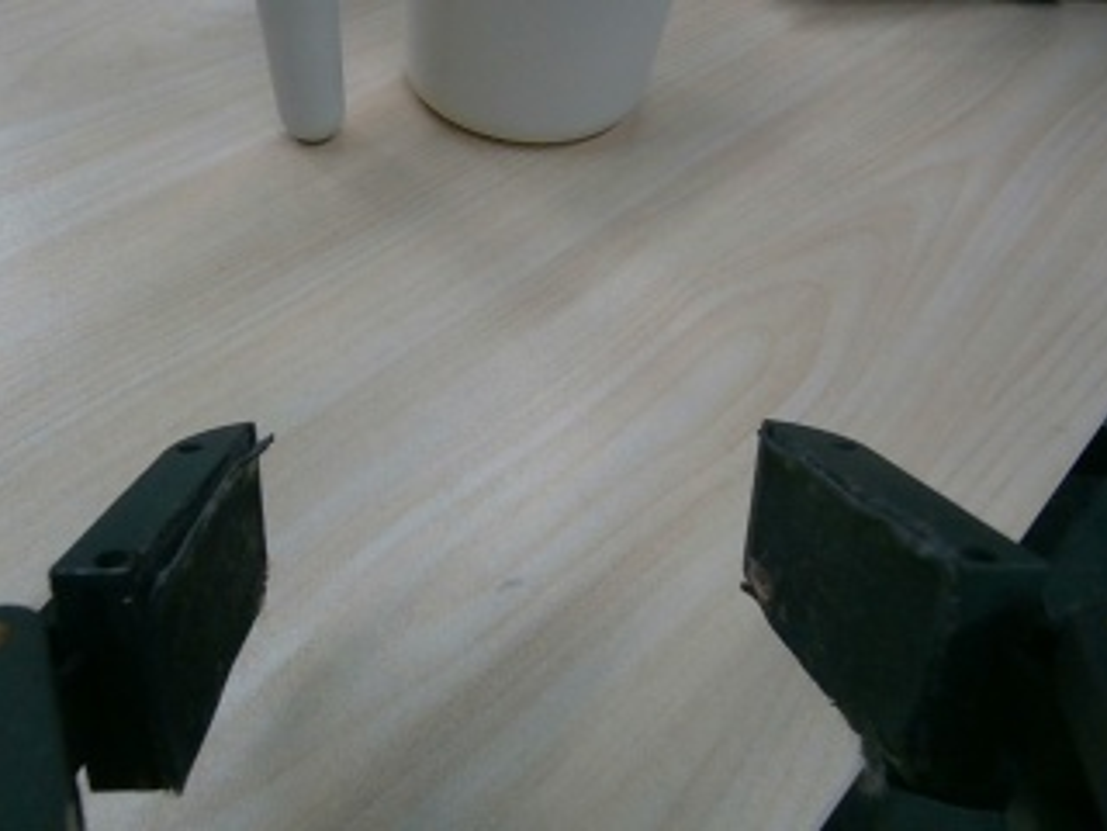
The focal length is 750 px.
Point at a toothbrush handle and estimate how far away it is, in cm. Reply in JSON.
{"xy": [309, 88], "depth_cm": 18.3}
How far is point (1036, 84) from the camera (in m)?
0.239
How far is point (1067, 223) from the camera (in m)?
0.200
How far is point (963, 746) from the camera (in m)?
0.066
